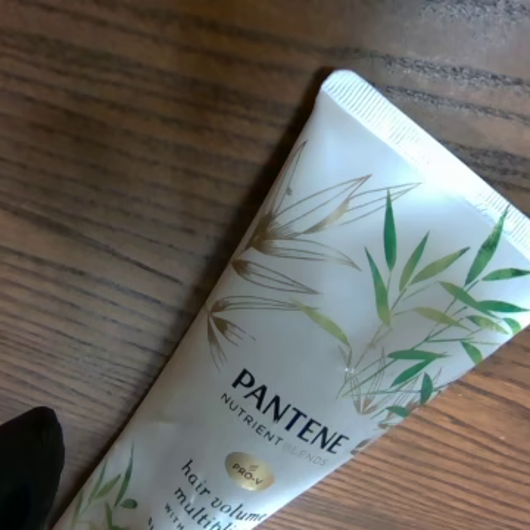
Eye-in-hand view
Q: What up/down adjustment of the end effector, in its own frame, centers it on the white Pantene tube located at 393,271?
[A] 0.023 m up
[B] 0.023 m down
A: [A]
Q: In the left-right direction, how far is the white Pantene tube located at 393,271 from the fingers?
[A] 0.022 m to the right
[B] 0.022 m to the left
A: [A]
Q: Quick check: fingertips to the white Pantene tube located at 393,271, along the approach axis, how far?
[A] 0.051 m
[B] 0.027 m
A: [B]
